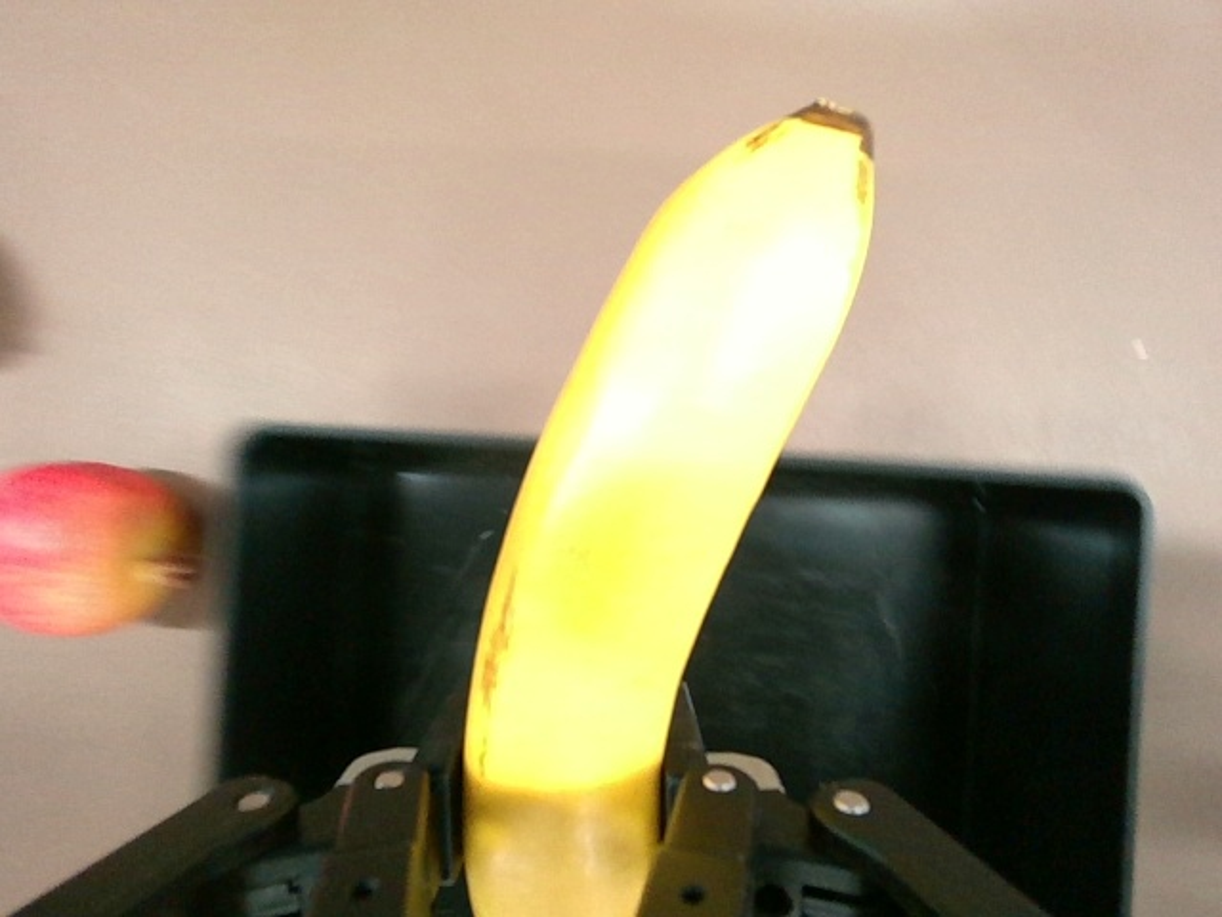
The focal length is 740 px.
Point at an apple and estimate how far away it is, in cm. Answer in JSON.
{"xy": [100, 539], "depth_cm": 29.6}
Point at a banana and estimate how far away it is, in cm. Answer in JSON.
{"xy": [697, 367], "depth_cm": 10.1}
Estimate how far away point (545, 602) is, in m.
0.11
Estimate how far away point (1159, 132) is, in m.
0.35
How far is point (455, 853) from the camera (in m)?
0.13
